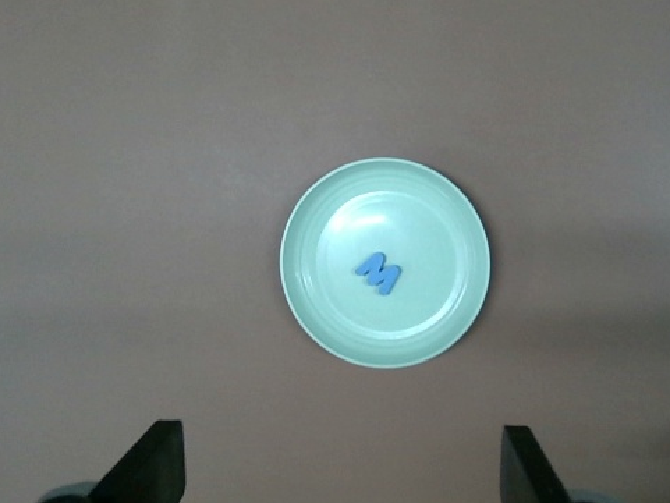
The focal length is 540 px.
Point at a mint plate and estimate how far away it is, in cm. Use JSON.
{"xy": [330, 312], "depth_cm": 53.7}
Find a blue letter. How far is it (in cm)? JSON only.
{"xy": [378, 272], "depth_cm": 52.7}
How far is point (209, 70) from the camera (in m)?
0.545
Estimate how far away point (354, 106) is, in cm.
52.8
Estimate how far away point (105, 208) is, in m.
0.570
